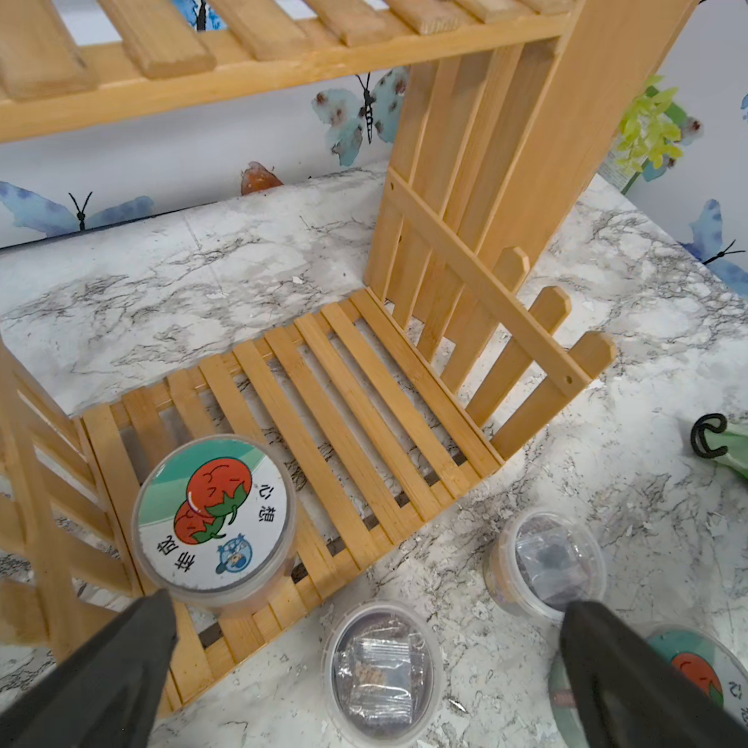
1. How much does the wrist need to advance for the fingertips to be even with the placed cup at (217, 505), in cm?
10.8
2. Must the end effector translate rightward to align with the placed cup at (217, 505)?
No.
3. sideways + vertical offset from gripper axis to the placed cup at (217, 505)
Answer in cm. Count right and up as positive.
(-7.9, -6.7)
